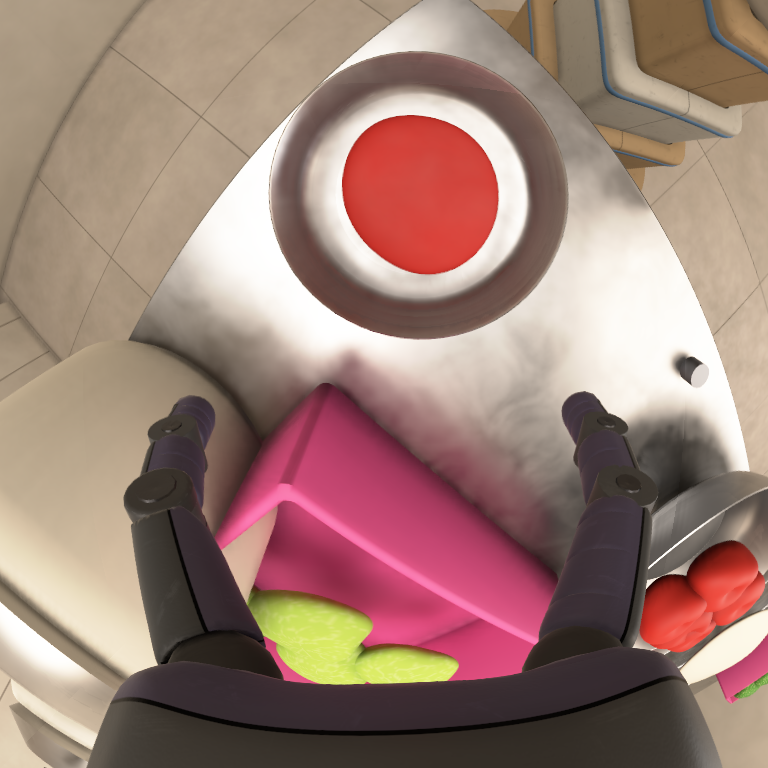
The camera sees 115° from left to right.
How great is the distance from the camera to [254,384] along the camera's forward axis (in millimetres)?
332

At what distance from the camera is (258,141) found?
944 mm

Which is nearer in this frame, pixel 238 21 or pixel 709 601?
pixel 709 601

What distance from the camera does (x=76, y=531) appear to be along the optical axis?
144 millimetres

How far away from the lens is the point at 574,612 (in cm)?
5.2

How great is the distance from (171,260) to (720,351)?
82.91 inches

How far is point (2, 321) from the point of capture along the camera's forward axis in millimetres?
1098

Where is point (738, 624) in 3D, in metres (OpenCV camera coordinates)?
(0.679, 0.461, 0.401)

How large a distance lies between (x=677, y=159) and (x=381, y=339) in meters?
0.723

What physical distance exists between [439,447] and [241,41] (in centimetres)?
129.4

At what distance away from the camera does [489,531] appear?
1.186 feet

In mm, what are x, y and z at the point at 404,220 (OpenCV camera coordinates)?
(13, -100, 221)

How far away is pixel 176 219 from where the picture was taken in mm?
1047

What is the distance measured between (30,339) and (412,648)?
1.904m

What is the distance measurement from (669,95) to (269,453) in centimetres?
64.8

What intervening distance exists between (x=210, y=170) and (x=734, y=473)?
1392 mm

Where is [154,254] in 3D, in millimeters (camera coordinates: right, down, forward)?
(-784, -442, 1097)

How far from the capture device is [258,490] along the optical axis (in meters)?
0.227

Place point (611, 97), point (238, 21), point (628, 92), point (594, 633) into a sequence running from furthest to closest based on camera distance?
point (238, 21)
point (611, 97)
point (628, 92)
point (594, 633)

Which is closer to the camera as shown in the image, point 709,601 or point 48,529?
point 48,529

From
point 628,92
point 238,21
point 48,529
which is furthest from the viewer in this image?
point 238,21

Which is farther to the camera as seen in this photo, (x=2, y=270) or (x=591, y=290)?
(x=2, y=270)

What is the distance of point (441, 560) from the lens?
0.261m
